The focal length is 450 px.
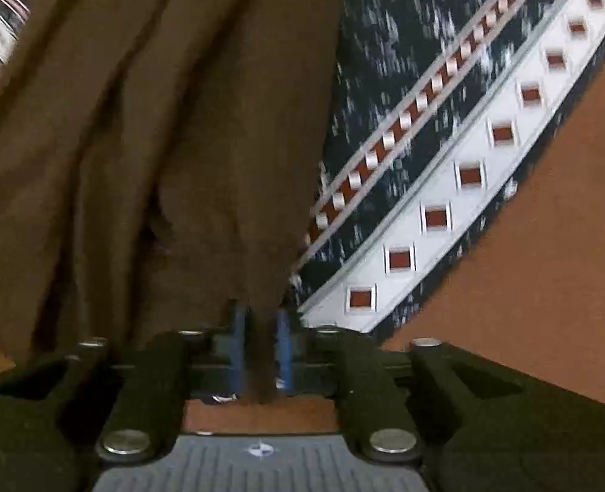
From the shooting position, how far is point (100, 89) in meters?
0.22

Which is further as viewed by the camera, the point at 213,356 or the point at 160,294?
the point at 160,294

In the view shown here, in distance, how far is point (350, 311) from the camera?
0.527ft

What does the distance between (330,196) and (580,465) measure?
0.13m

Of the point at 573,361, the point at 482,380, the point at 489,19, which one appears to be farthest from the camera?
the point at 489,19

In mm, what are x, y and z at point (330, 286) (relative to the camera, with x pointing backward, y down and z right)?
(-164, 15, 11)

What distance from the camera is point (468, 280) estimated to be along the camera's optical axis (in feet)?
0.49

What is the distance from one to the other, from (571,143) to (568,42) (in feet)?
0.15

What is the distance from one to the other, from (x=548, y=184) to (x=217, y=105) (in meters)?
0.14

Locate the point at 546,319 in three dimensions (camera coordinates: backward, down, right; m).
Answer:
(-0.139, 0.027, 0.086)

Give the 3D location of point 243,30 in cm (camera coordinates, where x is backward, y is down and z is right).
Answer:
(-17.2, -9.1, -2.4)

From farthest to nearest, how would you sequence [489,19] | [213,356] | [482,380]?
1. [489,19]
2. [213,356]
3. [482,380]

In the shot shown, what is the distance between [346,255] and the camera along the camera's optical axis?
0.538 feet

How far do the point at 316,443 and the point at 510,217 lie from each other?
0.12m

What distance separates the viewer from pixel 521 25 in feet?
0.51

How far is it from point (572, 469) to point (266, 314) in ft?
0.38

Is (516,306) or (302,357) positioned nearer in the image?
(302,357)

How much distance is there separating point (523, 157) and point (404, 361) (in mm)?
104

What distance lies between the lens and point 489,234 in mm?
150

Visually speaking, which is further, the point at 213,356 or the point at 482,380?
the point at 213,356

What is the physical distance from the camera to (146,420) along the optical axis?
0.06 meters

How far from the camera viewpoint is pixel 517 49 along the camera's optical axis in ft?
0.51

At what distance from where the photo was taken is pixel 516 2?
0.16 meters
